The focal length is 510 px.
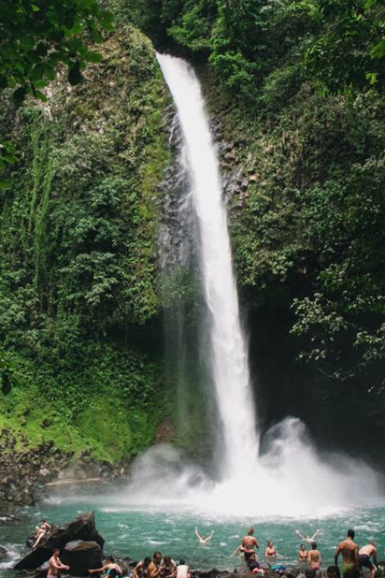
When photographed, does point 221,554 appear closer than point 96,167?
Yes

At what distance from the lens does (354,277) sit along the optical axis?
8030mm

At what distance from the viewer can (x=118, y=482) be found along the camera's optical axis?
57.8 feet

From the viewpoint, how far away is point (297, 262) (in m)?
17.9

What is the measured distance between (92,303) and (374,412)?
1192cm

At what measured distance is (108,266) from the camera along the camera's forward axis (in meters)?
20.1

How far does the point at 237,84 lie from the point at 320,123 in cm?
534

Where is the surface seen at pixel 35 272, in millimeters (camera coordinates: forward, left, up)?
(21703, 6795, 702)

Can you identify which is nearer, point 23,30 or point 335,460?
point 23,30

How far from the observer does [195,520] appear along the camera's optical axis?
44.8 ft

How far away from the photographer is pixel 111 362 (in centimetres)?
2002

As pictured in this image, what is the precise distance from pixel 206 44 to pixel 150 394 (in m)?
16.9

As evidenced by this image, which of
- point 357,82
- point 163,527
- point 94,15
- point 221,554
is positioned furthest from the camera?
point 163,527

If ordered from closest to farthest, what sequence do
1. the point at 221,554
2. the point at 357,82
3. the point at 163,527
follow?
the point at 357,82 → the point at 221,554 → the point at 163,527

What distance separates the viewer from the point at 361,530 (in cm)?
1278

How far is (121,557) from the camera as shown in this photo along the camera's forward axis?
10.6 meters

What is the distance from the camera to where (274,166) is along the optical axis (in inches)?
757

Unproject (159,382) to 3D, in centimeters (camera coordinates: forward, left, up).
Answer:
(1999, 132, -370)

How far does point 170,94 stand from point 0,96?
8.77 meters

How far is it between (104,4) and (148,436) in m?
21.3

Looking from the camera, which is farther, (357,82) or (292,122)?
(292,122)

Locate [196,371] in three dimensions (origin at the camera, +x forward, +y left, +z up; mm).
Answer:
(19889, -164, -3272)

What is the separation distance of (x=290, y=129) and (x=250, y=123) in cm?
218
